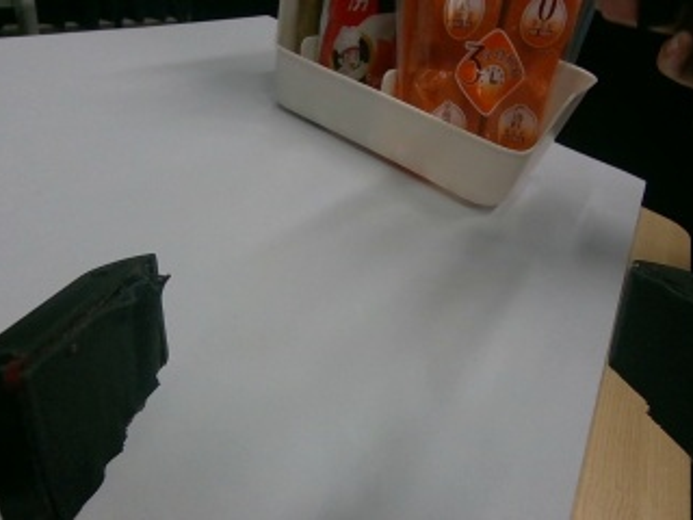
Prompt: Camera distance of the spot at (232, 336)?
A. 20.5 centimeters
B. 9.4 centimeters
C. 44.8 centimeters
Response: A

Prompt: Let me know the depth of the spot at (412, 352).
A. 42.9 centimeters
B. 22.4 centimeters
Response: B

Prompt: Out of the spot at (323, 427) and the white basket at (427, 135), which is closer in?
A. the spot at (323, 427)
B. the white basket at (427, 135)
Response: A

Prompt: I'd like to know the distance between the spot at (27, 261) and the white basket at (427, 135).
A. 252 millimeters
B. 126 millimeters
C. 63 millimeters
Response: A

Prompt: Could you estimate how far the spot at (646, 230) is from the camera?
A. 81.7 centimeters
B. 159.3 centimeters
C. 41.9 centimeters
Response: C

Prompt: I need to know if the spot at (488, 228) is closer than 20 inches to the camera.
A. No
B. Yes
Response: B

